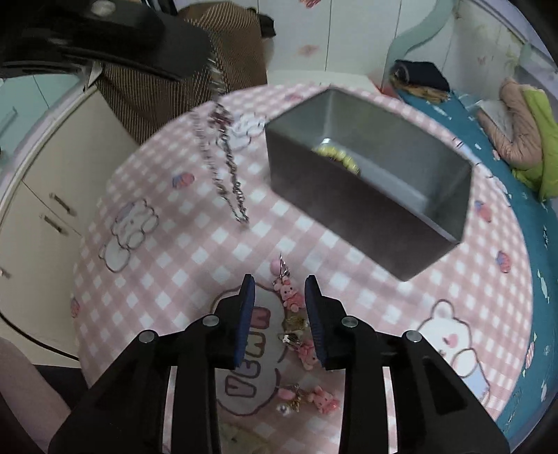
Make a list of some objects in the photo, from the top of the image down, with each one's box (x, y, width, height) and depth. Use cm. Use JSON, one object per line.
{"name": "folded dark clothing", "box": [391, 60, 59, 32], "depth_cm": 73.1}
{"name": "gray metal box", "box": [265, 88, 207, 192], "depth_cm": 9.7}
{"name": "yellow beaded bracelet", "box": [313, 144, 47, 31], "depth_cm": 19.2}

